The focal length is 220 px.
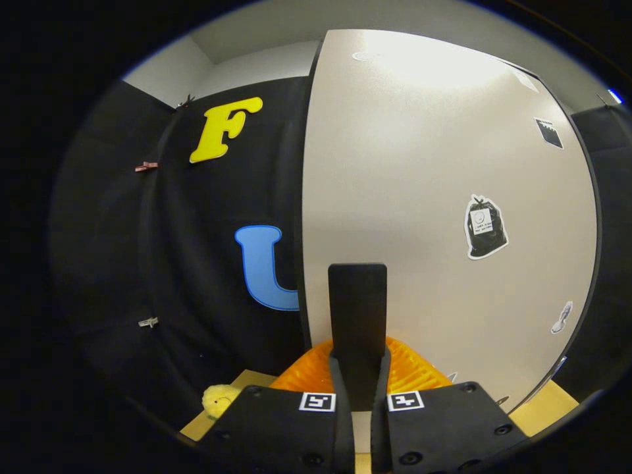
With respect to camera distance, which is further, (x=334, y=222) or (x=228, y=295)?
(x=228, y=295)

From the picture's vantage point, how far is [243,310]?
0.627 metres

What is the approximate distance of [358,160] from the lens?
137 millimetres

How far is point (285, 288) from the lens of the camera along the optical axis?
617 millimetres

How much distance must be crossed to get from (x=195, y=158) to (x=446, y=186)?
2.814ft

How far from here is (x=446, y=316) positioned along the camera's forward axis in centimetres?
12.2

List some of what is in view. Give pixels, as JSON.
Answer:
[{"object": "ribbed orange plastic shoe", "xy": [410, 372]}]

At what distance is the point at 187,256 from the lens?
0.665m

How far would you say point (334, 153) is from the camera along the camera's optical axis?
0.457 ft

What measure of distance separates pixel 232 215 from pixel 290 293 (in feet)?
1.083

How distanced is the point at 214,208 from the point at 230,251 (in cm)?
17.6

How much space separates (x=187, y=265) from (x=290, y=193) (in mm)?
461

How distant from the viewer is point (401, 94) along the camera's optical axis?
5.13 inches

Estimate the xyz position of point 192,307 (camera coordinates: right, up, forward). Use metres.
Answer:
(-0.461, -0.274, 0.648)

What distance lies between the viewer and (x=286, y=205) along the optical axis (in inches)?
25.05

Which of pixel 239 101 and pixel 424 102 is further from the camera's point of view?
pixel 239 101

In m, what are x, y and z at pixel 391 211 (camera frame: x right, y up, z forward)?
(0.048, 0.019, 0.132)
